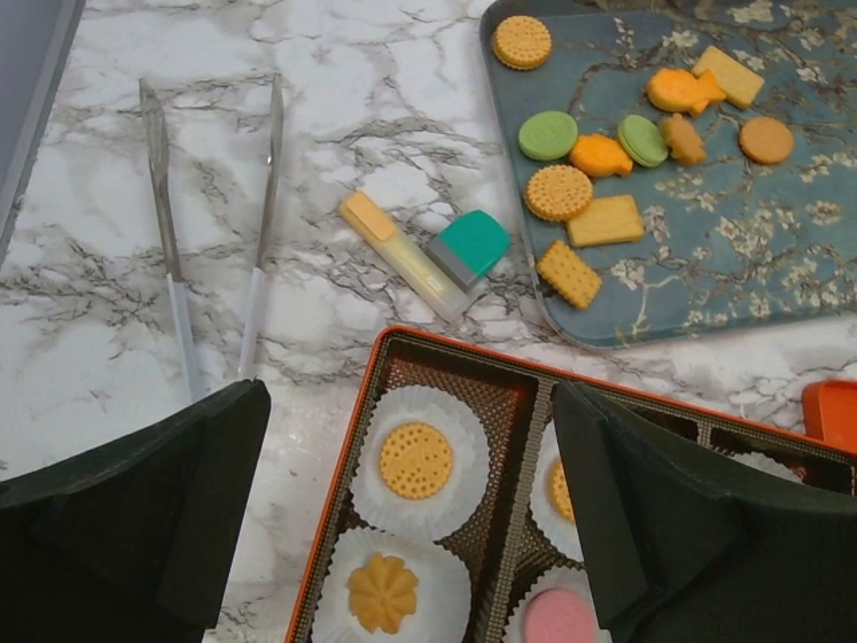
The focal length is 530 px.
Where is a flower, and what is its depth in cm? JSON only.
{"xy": [383, 594], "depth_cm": 31.3}
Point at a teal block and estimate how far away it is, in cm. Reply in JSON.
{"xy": [472, 245], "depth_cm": 37.0}
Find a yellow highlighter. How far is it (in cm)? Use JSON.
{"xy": [402, 255], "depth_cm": 37.1}
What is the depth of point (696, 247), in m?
0.401
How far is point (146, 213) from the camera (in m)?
0.377
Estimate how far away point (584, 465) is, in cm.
12.2
